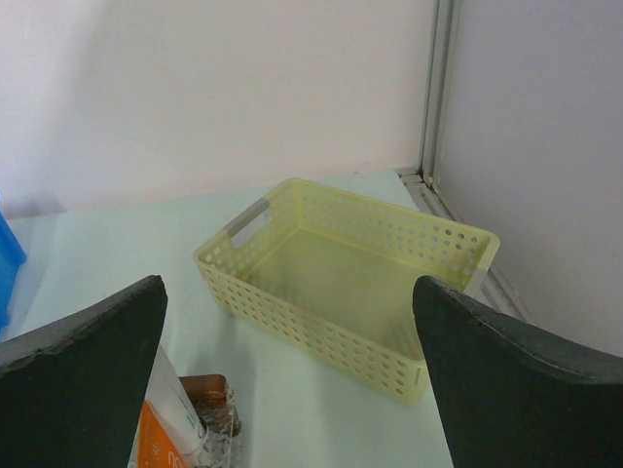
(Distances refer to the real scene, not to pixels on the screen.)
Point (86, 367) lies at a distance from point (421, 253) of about 0.50 meters.
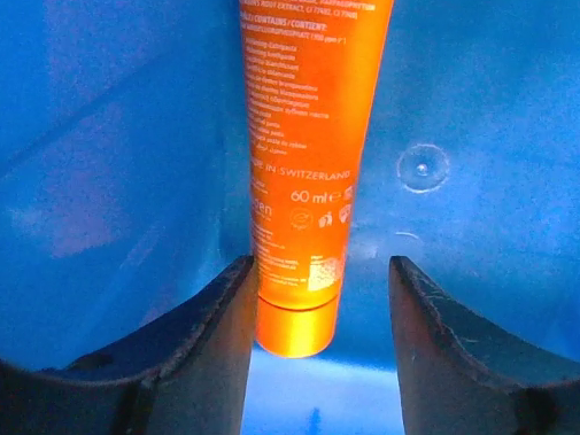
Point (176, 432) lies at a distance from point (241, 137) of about 0.10 meters.
